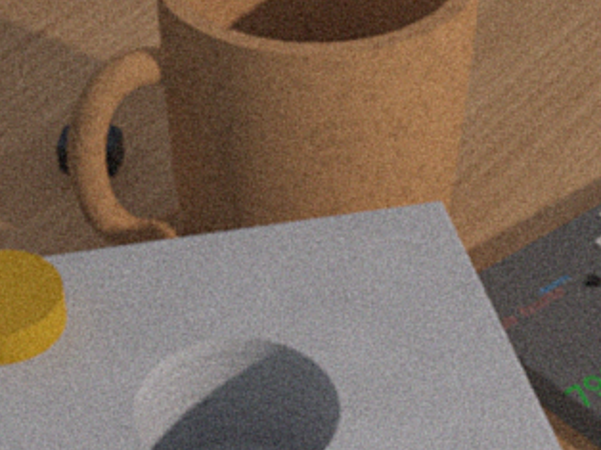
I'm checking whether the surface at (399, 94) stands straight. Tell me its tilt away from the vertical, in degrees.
roughly 1 deg

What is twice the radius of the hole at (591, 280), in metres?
roughly 0.006 meters

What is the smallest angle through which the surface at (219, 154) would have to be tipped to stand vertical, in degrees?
roughly 2 deg

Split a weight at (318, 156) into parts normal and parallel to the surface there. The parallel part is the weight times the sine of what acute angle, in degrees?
roughly 88 deg

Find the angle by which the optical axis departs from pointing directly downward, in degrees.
roughly 51 deg

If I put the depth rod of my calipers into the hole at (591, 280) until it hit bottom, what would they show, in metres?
roughly 0.004 meters

